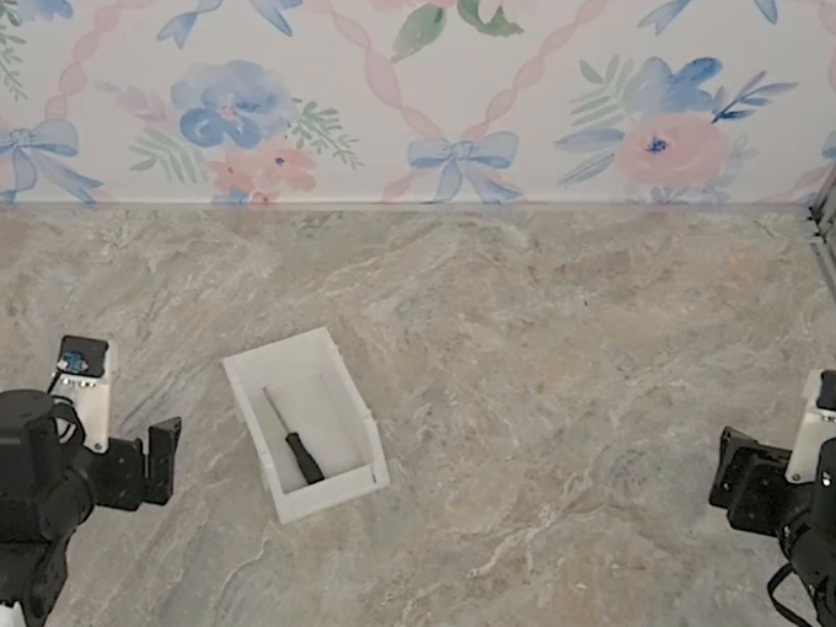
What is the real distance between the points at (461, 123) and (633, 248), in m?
0.276
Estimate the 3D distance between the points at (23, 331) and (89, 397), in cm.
39.8
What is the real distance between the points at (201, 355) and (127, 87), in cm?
34.1
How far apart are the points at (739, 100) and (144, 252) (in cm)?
76.9
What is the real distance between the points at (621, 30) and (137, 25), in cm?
55.7
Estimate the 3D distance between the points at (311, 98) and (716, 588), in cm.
71.1
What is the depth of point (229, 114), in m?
1.152
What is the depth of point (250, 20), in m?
1.047
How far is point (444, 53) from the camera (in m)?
1.079
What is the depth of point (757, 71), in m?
1.099
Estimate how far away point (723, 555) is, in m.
0.928
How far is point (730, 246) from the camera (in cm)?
118.8
